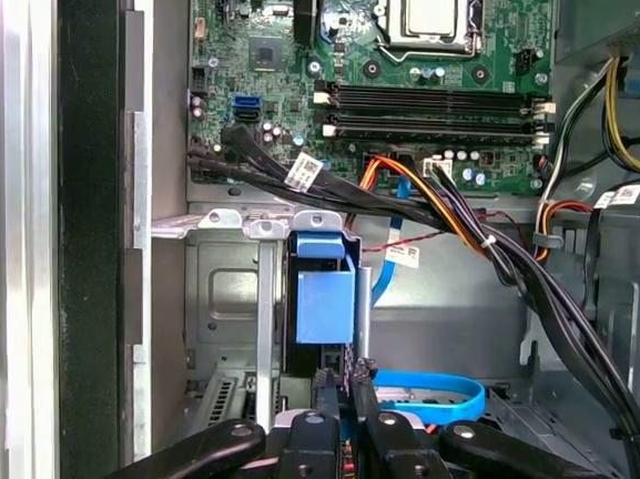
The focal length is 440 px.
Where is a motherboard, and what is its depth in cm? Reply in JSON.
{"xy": [354, 54], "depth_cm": 29.1}
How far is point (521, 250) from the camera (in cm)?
24.6
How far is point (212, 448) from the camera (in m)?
0.097
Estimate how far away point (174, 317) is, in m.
0.274
